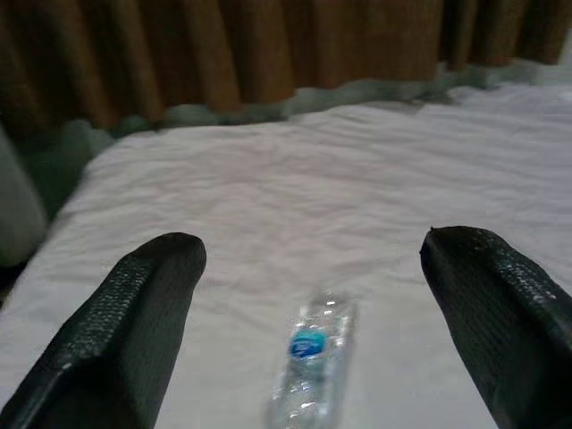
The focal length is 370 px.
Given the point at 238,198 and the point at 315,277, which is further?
the point at 238,198

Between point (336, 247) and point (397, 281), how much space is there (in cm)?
11.1

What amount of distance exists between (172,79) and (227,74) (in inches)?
5.84

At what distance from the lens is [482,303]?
74 millimetres

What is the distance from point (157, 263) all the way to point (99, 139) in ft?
3.41

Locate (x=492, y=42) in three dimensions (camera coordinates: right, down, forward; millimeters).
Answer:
(557, -463, 965)

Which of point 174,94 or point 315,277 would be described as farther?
point 174,94

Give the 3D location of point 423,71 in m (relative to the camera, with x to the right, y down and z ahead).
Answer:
(0.353, -0.365, 0.926)

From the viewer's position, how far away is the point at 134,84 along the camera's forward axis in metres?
0.87

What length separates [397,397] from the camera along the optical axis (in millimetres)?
360

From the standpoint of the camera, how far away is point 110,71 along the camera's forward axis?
2.889ft

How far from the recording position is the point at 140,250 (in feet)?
0.27

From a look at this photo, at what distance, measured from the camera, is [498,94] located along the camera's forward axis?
105.4cm

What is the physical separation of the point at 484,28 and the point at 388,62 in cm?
28.8

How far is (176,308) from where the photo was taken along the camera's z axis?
0.08 metres

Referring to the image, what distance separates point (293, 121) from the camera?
1005mm

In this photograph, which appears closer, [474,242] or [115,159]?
[474,242]
